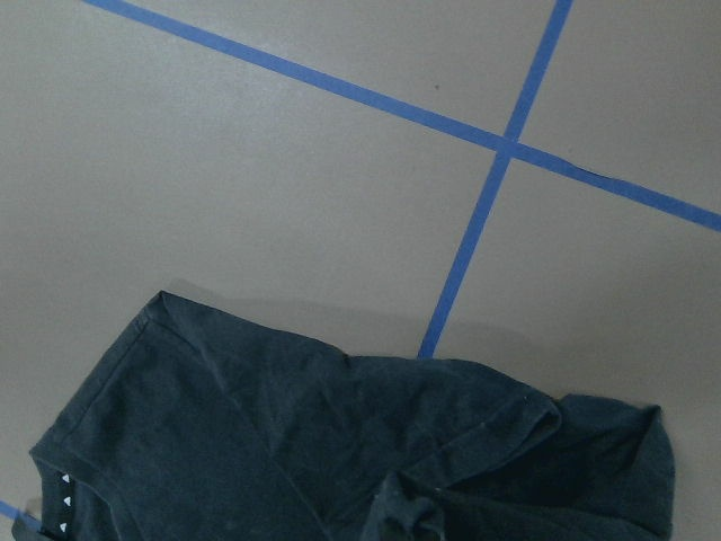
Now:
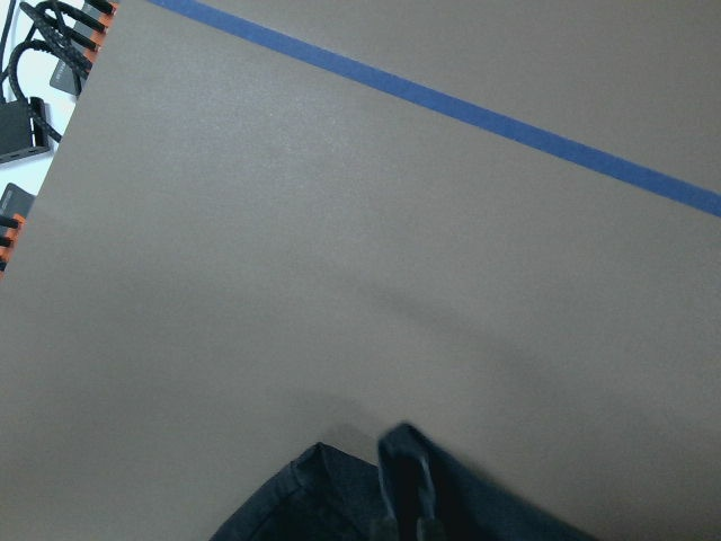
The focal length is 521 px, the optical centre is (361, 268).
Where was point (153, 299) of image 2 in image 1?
[46, 202]
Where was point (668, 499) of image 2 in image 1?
[383, 310]
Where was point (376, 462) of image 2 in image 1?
[202, 302]
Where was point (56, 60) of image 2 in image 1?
out of view
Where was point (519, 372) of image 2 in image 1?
[290, 235]
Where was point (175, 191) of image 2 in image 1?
[53, 123]
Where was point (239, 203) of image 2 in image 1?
[98, 129]
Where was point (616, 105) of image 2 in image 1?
[347, 43]
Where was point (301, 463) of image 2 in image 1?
[150, 304]
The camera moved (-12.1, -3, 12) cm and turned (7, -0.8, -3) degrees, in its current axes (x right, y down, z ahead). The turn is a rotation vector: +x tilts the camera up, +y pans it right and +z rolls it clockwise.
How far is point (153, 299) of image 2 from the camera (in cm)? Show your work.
In image 1: (46, 202)
Lens distortion: small
Corrected for the turn = (46, 202) rotated by (-7, 0.8, 3) degrees = (61, 250)
Shift in x = 61 - 153 = -92 px
Pixels from centre = 61 - 361 = -300 px
Depth = (focal length * move right - pixels from centre * move ahead) / shift = (521 * (-12.1) - (-300) * 12) / (-92) = (-6304.1 - (-3600)) / (-92) = -2704.1 / (-92) = 29.4 cm
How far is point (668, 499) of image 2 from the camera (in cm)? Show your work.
In image 1: (383, 310)
Lens distortion: small
Corrected for the turn = (383, 310) rotated by (-7, 0.8, 3) degrees = (387, 376)
Shift in x = 387 - 668 = -281 px
Pixels from centre = 387 - 361 = 26 px
Depth = (focal length * move right - pixels from centre * move ahead) / shift = (521 * (-12.1) - 26 * 12) / (-281) = (-6304.1 - 312) / (-281) = -6616.1 / (-281) = 23.5 cm
